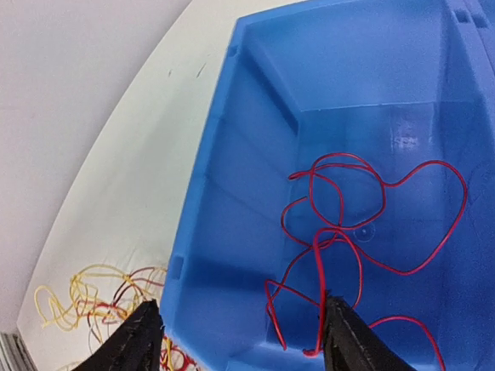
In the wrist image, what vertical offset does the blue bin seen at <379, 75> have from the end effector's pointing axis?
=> 62 millimetres up
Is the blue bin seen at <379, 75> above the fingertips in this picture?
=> yes
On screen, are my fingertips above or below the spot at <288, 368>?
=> above
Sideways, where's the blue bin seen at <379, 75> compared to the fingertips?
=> 108 millimetres right
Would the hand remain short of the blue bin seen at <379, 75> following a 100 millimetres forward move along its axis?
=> yes
